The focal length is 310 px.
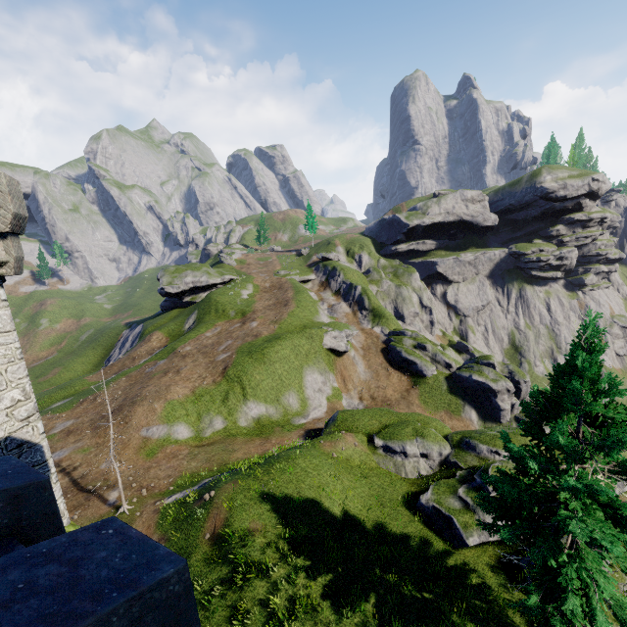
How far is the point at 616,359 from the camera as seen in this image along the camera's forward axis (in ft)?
202

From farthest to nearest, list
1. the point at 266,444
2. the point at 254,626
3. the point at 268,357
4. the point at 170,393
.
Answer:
the point at 268,357 → the point at 170,393 → the point at 266,444 → the point at 254,626

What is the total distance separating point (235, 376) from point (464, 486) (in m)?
21.7

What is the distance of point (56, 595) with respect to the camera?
8.50 ft

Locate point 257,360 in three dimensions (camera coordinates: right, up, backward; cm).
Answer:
(-587, -485, -3269)

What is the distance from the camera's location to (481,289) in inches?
2576

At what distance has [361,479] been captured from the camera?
65.9 ft

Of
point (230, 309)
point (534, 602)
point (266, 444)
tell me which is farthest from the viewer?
point (230, 309)

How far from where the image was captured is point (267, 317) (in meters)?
42.3

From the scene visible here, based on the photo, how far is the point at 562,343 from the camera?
62.0 metres

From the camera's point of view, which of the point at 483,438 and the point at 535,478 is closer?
the point at 535,478

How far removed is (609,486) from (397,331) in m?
31.4

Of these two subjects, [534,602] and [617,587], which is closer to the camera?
[534,602]

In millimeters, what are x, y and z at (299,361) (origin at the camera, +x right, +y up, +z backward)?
(-1542, -5158, -34031)

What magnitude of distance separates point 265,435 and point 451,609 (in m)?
18.1

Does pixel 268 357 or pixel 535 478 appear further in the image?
pixel 268 357

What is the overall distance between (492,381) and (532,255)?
4469 centimetres

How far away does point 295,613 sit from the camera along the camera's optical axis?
486 inches

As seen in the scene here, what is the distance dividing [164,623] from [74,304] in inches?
3793

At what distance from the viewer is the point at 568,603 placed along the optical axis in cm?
865

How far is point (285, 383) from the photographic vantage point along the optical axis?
32312mm

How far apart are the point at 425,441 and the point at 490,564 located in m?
7.77

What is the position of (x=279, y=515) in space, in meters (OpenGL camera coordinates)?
(-1.72, -10.29, -15.95)
